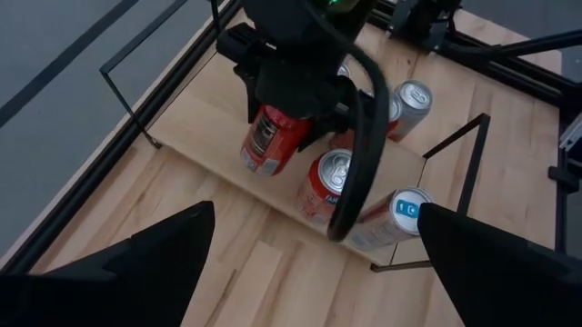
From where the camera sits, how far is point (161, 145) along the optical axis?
47.3 centimetres

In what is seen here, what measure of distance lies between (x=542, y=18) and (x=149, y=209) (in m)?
2.74

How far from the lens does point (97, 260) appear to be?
63 millimetres

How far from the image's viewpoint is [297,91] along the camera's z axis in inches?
9.29

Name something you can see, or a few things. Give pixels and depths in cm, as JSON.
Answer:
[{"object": "shelf", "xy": [223, 136], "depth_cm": 45.4}, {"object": "standing red can", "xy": [328, 185], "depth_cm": 31.3}]

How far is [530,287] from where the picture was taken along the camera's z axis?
6.3 centimetres

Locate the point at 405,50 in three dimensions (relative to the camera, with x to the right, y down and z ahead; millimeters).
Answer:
(251, -260, 656)

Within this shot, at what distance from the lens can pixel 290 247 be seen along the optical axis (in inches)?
17.39

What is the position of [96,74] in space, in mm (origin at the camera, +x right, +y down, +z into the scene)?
(-984, -463, 1462)

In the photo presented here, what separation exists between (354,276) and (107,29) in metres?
1.83

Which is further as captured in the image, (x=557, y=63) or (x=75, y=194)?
(x=557, y=63)

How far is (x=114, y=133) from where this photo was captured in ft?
1.50

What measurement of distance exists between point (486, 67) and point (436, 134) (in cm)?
23.7

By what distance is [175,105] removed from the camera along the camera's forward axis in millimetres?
461

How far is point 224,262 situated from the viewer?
16.48 inches

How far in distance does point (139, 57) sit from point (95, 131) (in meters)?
0.44

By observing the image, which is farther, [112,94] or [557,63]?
[112,94]

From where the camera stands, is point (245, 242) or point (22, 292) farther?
point (245, 242)
